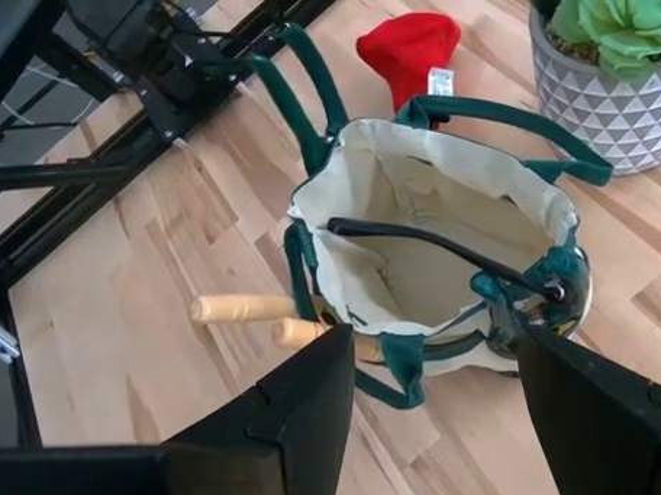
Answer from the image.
Prompt: The gripper tips — how far from the soft red glove at (x=410, y=51), in centimeters? A rough figure will do.
Response: 40

